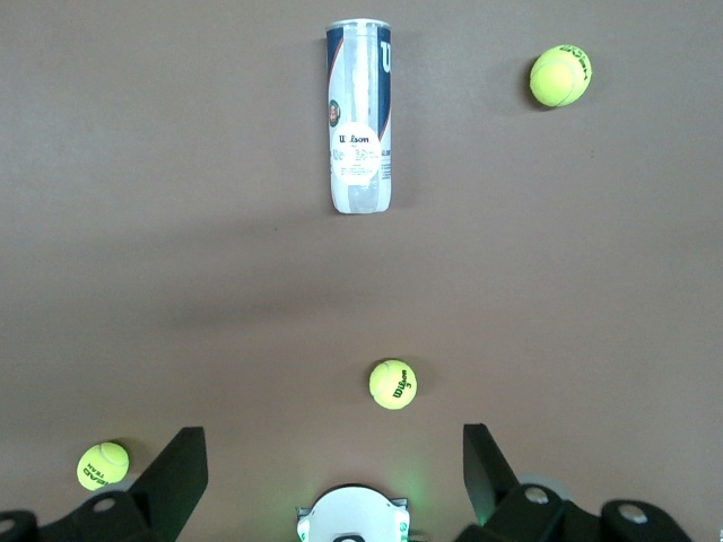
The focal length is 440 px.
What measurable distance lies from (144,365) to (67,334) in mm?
117

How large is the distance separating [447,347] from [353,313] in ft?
0.500

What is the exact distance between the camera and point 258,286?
62.3 cm

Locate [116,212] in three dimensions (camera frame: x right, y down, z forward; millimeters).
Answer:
(-335, -81, 588)

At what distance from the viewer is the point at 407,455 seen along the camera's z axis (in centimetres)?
71.1

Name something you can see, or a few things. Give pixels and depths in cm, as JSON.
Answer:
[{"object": "tennis can", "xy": [359, 116], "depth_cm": 49.1}]

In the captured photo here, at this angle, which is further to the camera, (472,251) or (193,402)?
(193,402)

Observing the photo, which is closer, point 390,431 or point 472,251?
point 472,251

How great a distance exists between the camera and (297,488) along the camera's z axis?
727 millimetres

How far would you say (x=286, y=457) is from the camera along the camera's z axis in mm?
708

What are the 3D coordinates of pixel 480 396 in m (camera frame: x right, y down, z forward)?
(0.182, 0.194, 0.682)

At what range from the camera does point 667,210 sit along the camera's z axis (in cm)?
60.1

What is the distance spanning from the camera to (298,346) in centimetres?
65.1

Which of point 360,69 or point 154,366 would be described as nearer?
point 360,69

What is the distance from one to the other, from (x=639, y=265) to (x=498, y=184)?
0.801ft

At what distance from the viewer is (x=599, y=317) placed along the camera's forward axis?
0.646 meters

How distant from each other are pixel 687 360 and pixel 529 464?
0.295 meters

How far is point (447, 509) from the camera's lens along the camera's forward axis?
74.5cm
